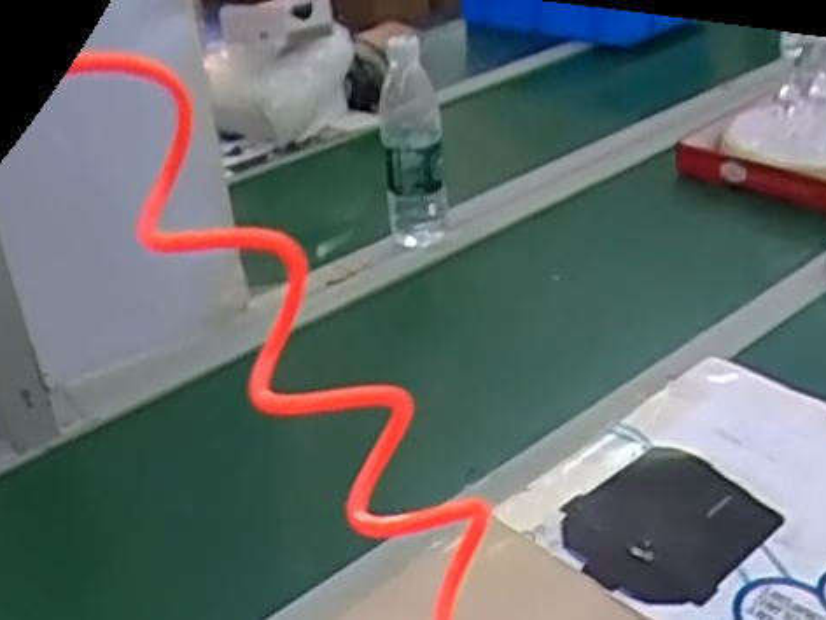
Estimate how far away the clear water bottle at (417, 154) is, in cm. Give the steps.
Endpoints: (404, 35), (419, 247)
Actual size ≈ 23.8 cm
Size in the image = sqrt((419 - 404)^2 + (247 - 35)^2) = 213 px
Focal length ≈ 1010 px
Distance = focal length * actual size / size in the image = 1010 * 23.8 / 213 = 112.9 cm
